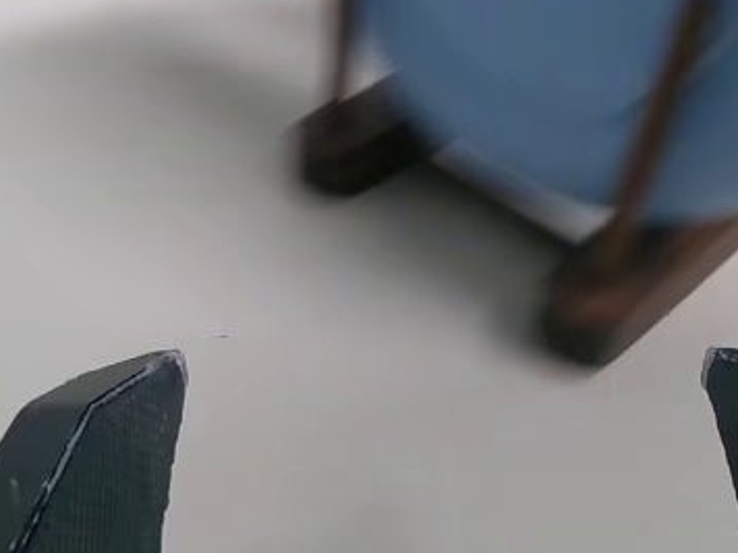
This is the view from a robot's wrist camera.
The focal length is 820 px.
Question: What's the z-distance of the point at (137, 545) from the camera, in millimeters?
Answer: 83 mm

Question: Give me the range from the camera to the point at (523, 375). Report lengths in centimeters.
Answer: 20.7 cm

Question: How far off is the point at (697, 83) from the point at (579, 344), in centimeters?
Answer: 6.8 cm

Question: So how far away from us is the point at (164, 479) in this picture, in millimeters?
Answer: 94 mm

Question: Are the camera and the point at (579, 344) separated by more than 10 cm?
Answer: yep

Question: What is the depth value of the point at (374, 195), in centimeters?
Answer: 25.8 cm

